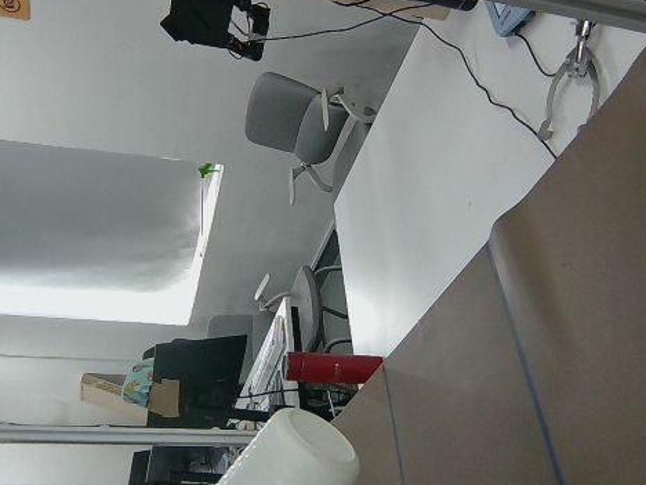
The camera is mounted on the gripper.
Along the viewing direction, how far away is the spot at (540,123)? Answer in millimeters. It's roughly 971 mm from the lens.
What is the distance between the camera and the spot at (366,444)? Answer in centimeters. 124.8 cm, roughly.
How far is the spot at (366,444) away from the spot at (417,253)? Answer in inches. I'd say 15.5 in.
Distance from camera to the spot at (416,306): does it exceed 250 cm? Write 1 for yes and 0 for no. 0
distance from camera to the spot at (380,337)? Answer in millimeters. Roughly 1494 mm from the viewpoint.
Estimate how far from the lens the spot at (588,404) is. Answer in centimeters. It's roughly 68.1 cm from the lens.
